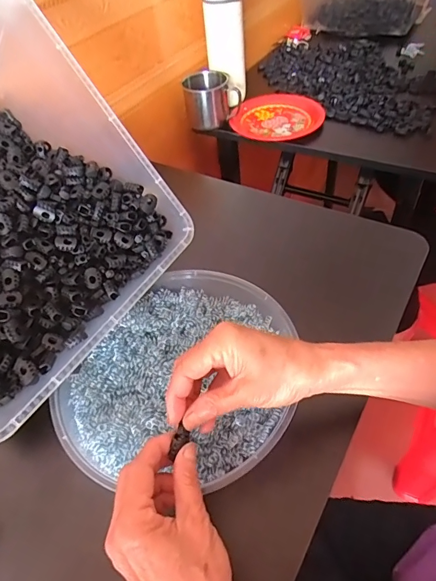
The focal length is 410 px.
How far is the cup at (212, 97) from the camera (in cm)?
75.4
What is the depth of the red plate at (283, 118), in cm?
75.0
